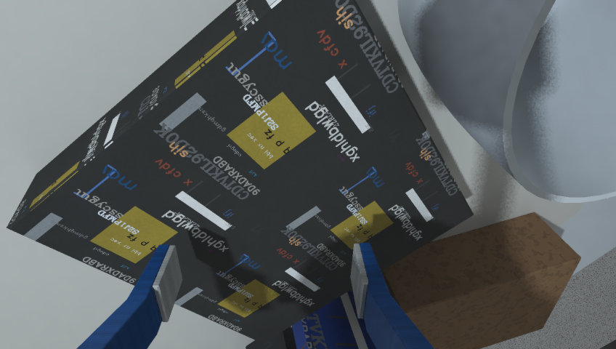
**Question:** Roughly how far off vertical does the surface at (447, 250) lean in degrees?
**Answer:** around 0°

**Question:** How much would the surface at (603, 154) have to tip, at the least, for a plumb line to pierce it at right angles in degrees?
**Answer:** around 88°

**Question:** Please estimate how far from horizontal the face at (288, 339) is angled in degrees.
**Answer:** around 90°

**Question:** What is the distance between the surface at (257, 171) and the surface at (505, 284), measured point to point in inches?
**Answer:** around 7 inches

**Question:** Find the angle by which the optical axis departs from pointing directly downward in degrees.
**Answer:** around 40°

